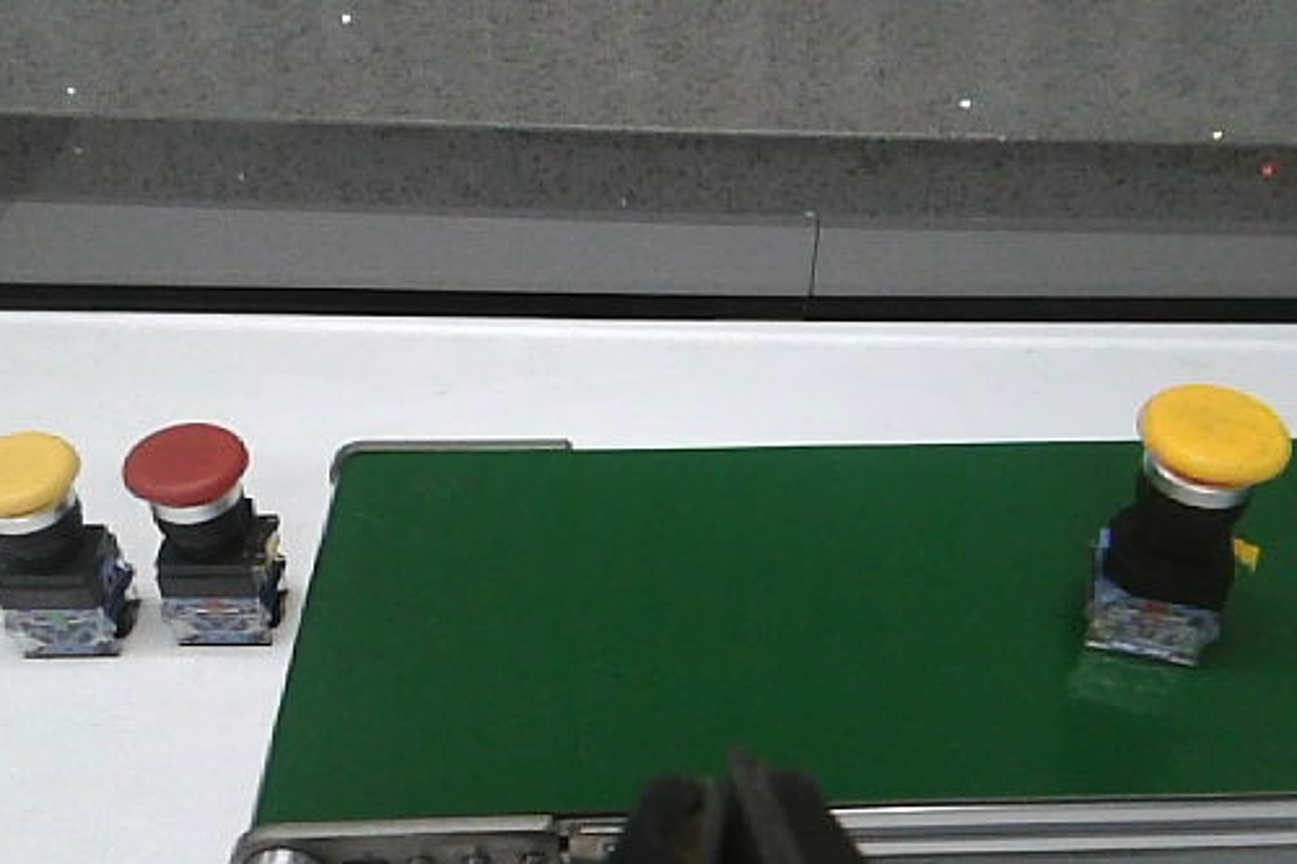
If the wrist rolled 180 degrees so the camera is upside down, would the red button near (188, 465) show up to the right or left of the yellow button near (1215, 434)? right
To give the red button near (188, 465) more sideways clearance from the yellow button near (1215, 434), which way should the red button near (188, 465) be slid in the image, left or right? left
